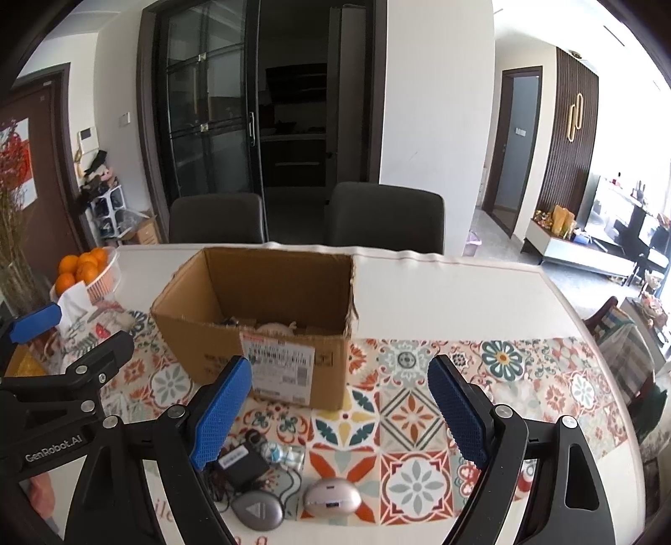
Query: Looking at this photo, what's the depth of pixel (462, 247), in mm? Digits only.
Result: 1540
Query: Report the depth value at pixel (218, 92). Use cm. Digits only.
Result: 109.6
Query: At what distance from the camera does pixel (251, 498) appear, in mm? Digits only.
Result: 198
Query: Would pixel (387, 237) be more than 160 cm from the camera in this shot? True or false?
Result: False
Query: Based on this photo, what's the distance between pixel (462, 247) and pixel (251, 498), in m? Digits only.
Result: 1.687
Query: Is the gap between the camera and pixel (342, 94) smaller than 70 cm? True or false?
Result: False
